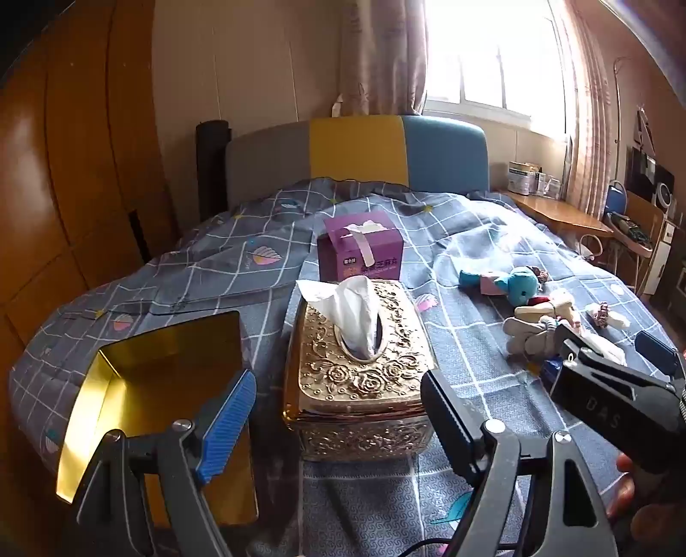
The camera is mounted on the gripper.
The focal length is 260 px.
### Find the open gold tin and give the pixel.
142,386

### Point 119,264 is further than point 365,377 by how much in cm?
Close to 70.1 centimeters.

### Distance from the gold tissue box at 365,377 to point 316,354 in cm?
Estimated: 4.4 centimeters.

### Let me know the depth of point 389,457. [cm]
About 21.0 centimeters from the camera.

